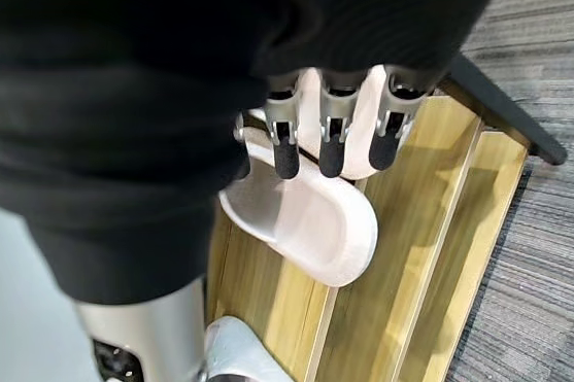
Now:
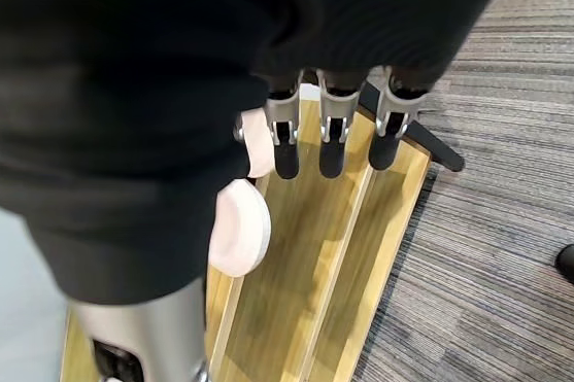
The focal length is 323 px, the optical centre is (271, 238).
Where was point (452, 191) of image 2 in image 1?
[553, 186]
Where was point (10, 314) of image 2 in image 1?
hidden
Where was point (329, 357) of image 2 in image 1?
[411, 375]
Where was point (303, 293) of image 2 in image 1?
[387, 304]
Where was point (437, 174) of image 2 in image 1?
[532, 169]
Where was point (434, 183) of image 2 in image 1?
[529, 179]
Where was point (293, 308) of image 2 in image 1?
[376, 320]
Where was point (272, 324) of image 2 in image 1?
[352, 337]
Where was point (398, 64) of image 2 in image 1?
on the gripper
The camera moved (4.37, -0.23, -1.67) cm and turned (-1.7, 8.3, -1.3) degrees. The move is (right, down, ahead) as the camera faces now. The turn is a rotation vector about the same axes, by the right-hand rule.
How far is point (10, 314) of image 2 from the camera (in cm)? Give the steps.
In image 1: hidden, so can't triangulate
Depth ≈ 41.5 cm
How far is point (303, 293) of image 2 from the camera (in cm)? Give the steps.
In image 1: (387, 304)
Lens distortion: small
Without the rotation = (387, 304) rotated by (1.7, -8.3, 1.3) degrees = (335, 294)
Parallax in x = 335 - 303 = 32 px
Pixels from centre = 335 - 271 = 64 px
Depth = (focal length × move right - pixels from centre × move ahead) / parallax = (323 × 4.37 - 64 × (-1.67)) / 32 = (1411.51 - (-106.88)) / 32 = 1518.39 / 32 = 47.4 cm
